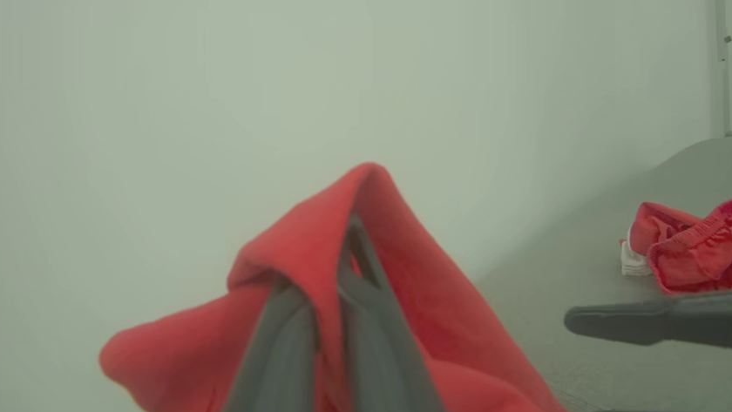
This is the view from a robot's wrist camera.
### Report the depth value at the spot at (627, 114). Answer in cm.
About 111.9 centimeters.

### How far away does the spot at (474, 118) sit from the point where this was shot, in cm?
About 80.8 centimeters.

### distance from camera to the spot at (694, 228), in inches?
About 18.1 inches.

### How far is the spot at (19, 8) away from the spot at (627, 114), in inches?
About 49.6 inches.

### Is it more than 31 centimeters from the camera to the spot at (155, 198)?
Yes.

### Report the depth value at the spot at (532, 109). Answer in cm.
About 89.4 centimeters.

